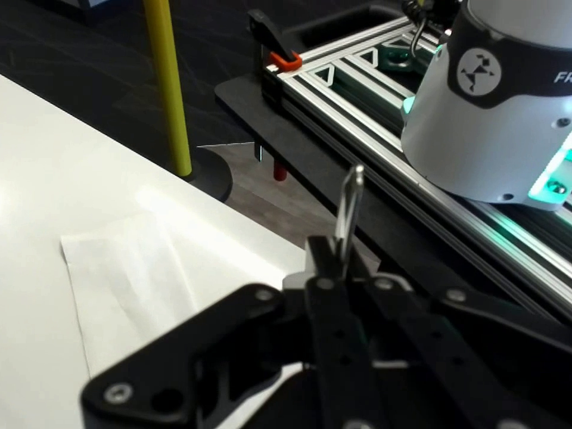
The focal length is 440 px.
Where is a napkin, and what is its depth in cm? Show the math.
Position in the image: (132, 294)
Endpoints: (76, 306), (185, 275)
Size in pixels = √((185 − 76)² + (306 − 275)²) = 113 px
Real size ≈ 8.4 cm
Distance from the camera = focal length × real size ÷ size in pixels = 440 × 8.4 ÷ 113 = 32.7 cm
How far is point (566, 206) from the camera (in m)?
0.40
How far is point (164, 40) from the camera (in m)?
1.21
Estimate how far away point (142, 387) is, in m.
0.09
